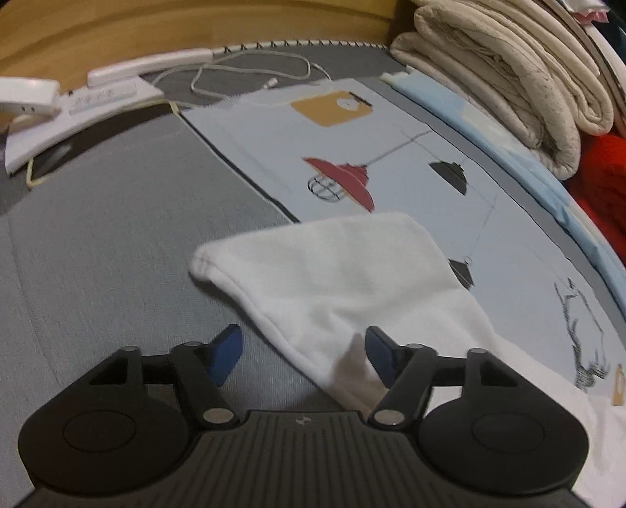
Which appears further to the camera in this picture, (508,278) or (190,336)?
(508,278)

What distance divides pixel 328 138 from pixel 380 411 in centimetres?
28.6

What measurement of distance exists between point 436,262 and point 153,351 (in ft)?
0.636

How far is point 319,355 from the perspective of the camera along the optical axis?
6.44 inches

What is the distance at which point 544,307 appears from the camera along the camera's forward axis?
0.241 metres

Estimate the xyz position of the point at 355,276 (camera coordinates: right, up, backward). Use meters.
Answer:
(0.031, -0.009, -0.179)

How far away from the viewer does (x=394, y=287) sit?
0.182 meters

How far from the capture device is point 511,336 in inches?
8.21

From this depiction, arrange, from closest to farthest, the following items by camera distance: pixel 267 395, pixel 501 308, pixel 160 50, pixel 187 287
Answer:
pixel 267 395, pixel 187 287, pixel 501 308, pixel 160 50

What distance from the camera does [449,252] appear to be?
0.243 metres

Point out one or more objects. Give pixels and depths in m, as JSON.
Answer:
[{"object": "printed sheet", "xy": [391, 157], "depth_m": 0.303}]

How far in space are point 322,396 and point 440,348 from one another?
0.306ft

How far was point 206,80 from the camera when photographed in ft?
1.040

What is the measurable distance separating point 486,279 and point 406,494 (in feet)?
0.832

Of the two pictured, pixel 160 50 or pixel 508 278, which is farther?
pixel 160 50

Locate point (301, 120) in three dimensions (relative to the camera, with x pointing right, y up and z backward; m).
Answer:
(-0.005, 0.159, -0.301)

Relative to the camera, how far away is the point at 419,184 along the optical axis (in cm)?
28.8

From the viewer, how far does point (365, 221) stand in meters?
0.186
